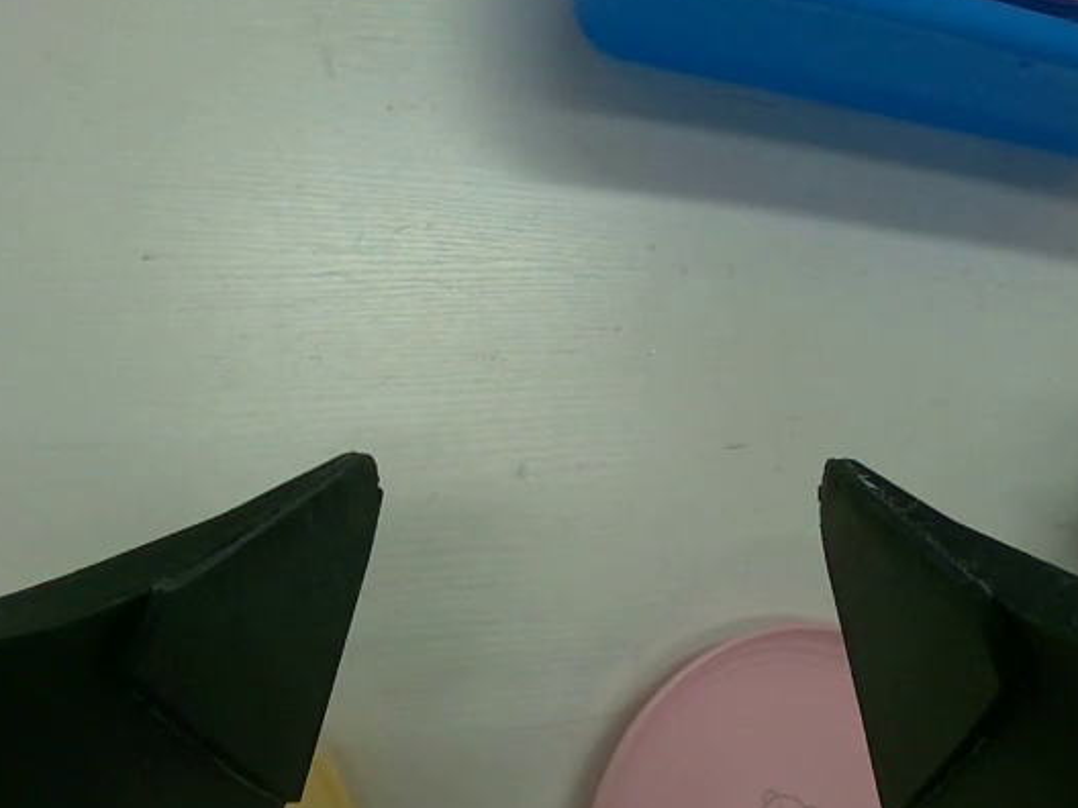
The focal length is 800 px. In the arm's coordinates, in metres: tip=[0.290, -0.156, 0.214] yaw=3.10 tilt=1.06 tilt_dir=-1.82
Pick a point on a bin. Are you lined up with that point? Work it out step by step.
Bin: at (905, 31)
Going straight down, the gripper lands at: (453, 488)
Gap right in the image ≈ 0.157 m
Gap up in the image ≈ 0.178 m
Image right, in the arm's axes = (cos(yaw), sin(yaw)) = (cos(3.10), sin(3.10)) = (-0.999, 0.042)
Image up, in the arm's axes = (-sin(yaw), cos(yaw)) = (-0.042, -0.999)
Move = gap right × image right + gap up × image up = 0.157 × (-0.999, 0.042) + 0.178 × (-0.042, -0.999) = (-0.164, -0.171) m
Goal = tip + move = (0.290, -0.156) + (-0.164, -0.171) = (0.126, -0.327) m
Length of the move = √((-0.164)² + (-0.171)²) = 0.237 m
Lined up (within 0.02 m)? 0.237 ≥ 0.02, so no
